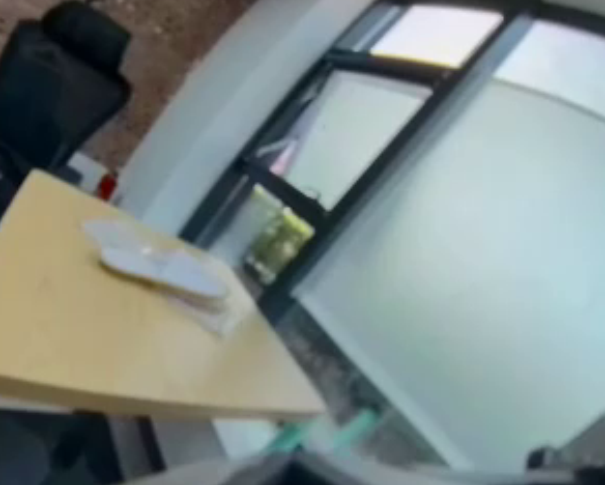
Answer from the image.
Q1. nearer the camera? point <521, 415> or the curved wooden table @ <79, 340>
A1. the curved wooden table @ <79, 340>

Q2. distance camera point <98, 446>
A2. 76.5 cm

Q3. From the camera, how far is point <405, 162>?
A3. 124.7 cm

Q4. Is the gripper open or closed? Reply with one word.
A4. Open

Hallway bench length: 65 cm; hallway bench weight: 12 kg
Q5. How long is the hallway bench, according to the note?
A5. The hallway bench is 65 cm long.

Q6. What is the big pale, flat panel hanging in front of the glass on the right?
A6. It looks like a pale roller blind pulled down over the window.

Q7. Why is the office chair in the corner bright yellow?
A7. It's actually black.

